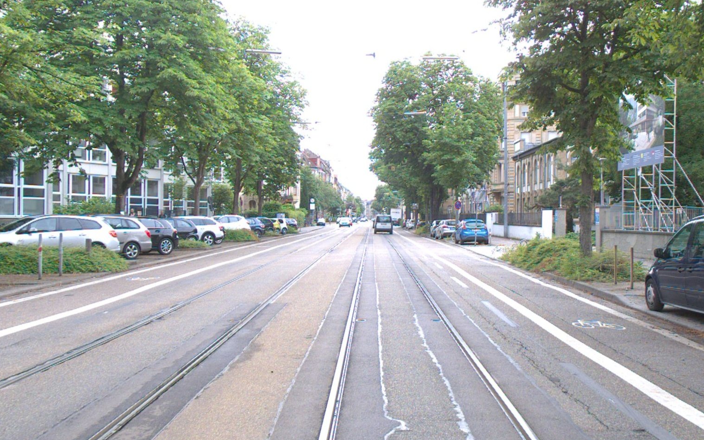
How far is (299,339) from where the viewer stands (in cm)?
954

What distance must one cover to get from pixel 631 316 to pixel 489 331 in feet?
12.2

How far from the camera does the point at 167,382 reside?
7129mm

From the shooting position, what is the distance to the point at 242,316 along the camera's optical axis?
12.0 meters

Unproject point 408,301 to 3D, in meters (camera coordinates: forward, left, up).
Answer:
(13.84, -1.05, -1.45)

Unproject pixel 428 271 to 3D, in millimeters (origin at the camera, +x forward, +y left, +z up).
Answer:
(21754, -2234, -1425)

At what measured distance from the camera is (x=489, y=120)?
70.5 meters

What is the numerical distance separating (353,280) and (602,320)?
7.61m

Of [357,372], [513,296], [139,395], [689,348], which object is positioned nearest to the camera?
[139,395]

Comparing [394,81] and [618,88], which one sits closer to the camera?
[618,88]

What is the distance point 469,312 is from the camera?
12275mm

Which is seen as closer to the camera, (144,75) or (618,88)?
(618,88)

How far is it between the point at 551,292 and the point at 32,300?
10.6 metres

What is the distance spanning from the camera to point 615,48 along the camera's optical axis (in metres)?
20.0

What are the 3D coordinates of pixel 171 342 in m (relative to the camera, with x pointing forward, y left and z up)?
(9.37, 2.23, -1.44)

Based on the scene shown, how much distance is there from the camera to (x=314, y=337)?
9.71 metres

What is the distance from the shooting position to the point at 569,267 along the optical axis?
65.3 ft

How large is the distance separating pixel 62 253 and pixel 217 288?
507cm

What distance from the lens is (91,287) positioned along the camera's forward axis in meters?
17.0

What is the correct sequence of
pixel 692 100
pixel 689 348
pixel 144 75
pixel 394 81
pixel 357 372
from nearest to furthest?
pixel 357 372
pixel 689 348
pixel 144 75
pixel 692 100
pixel 394 81

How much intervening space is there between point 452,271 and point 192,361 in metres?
14.3

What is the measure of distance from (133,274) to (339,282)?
673 centimetres

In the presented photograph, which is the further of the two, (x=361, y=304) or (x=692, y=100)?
(x=692, y=100)
